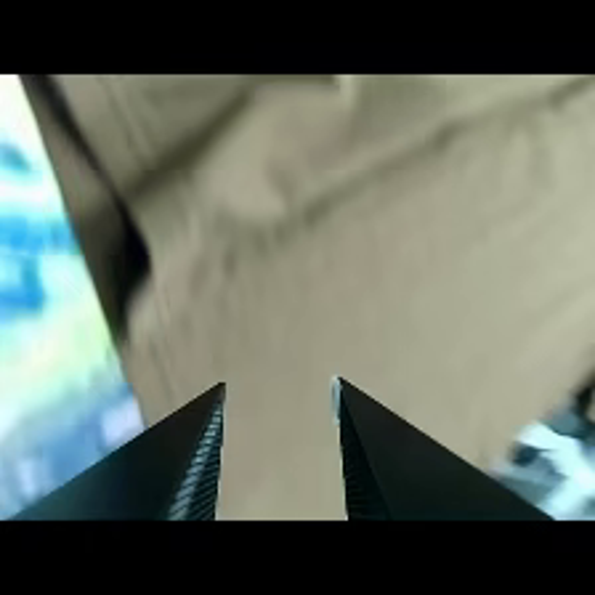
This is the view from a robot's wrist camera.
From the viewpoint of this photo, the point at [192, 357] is 0.307 meters away.
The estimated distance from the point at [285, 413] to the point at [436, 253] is 0.144 meters.
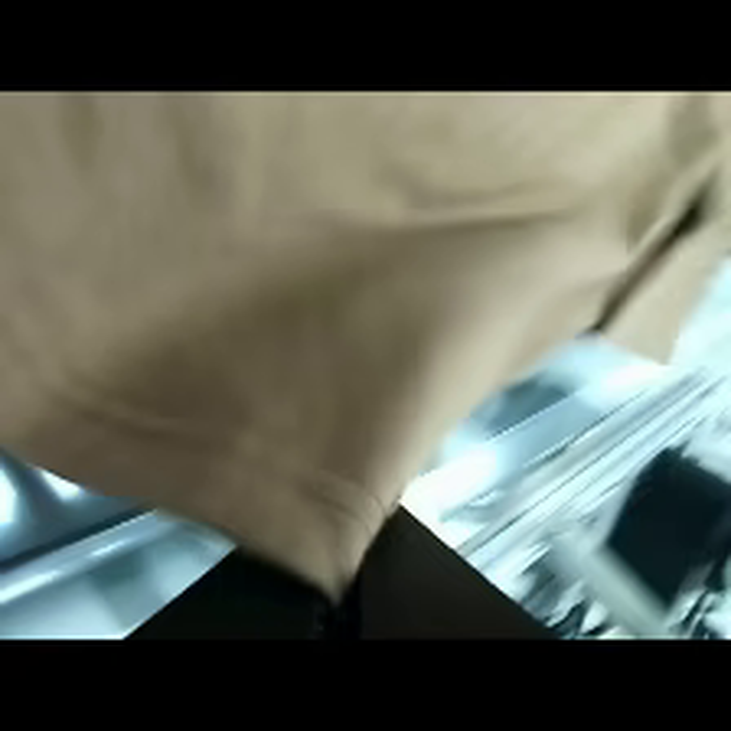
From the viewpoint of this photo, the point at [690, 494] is 0.562 meters away.
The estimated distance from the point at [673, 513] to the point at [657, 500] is 0.014 meters.
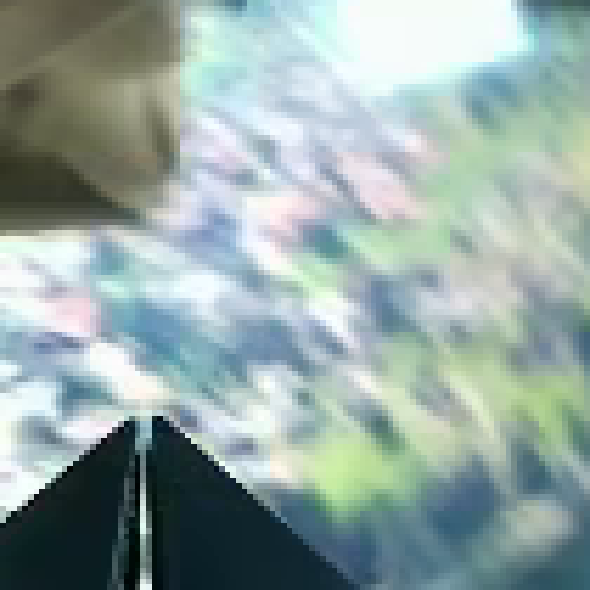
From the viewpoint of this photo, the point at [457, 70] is 0.723 meters away.
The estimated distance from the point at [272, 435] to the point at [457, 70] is 0.234 meters.
